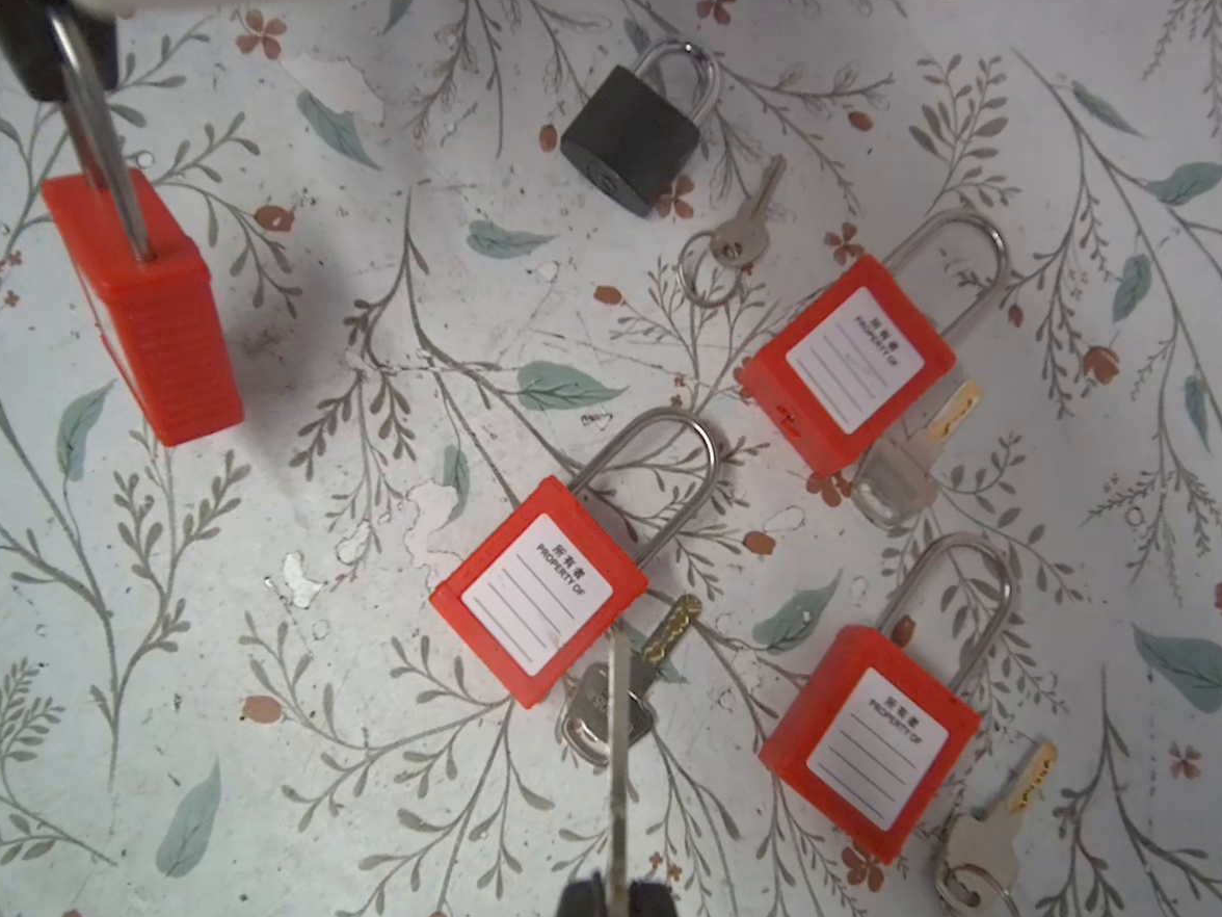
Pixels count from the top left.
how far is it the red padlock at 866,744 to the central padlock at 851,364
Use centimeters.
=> Roughly 9.6 centimetres
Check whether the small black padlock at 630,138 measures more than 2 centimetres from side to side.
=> Yep
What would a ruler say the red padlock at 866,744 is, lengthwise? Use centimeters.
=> Roughly 9.2 centimetres
